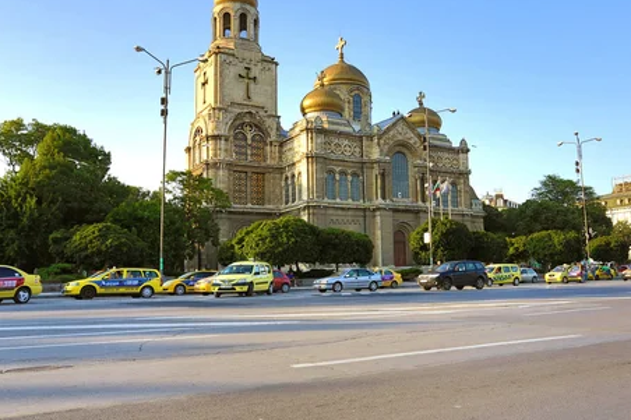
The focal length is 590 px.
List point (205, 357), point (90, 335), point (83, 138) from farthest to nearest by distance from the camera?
point (83, 138) → point (90, 335) → point (205, 357)

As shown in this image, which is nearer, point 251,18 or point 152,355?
point 152,355

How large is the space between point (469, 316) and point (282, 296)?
1394cm

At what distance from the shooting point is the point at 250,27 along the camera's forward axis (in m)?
62.3

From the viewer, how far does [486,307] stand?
17.2 metres

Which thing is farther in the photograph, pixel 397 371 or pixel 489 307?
pixel 489 307

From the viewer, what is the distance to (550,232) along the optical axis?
5695 cm

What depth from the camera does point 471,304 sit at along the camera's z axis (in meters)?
18.5

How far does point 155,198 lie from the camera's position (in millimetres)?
47758

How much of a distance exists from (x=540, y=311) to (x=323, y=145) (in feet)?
143

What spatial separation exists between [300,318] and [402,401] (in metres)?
8.95

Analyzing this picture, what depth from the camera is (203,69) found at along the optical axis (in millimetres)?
62681

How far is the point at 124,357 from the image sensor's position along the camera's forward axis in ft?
29.5

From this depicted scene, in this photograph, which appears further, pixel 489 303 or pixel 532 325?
pixel 489 303

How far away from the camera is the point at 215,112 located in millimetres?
58775

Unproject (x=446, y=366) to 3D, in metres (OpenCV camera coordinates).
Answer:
(1.74, 2.08, 7.77)

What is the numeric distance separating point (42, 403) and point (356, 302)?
1637cm

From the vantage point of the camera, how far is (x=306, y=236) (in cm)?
4318

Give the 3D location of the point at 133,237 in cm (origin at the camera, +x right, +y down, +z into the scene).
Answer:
(-1127, 173, 3762)

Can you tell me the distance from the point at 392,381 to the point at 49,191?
38976mm

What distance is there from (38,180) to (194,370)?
36.9m

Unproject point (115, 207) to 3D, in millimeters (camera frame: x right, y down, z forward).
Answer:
(-15056, -216, 45769)

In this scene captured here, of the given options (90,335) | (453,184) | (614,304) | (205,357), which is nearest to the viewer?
(205,357)
